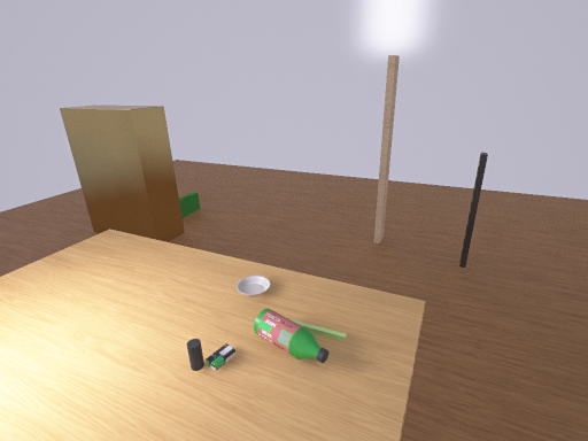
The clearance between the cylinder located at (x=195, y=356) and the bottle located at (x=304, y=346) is 13.2 cm.
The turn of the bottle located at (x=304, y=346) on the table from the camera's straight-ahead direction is 50°.
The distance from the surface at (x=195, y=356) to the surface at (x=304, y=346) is 24.2 cm.
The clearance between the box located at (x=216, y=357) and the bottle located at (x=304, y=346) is 6.5 cm.
